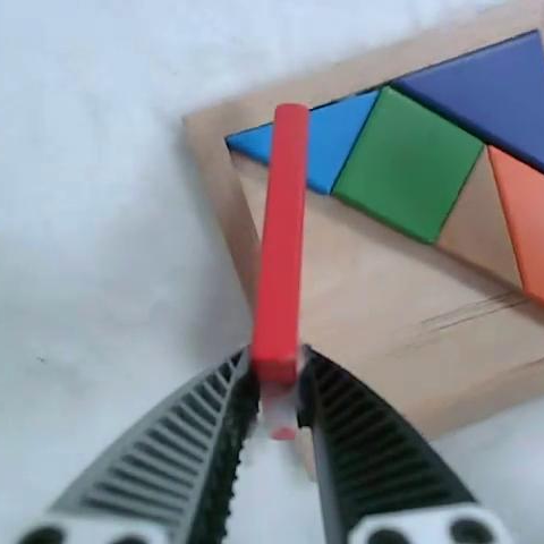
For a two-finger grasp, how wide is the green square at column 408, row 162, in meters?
Approximately 0.033 m
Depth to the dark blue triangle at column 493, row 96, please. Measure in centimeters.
Approximately 14.0 cm
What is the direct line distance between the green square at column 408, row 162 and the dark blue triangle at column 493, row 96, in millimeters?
Approximately 28 mm
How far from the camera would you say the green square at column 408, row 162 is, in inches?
Approximately 5.6 in
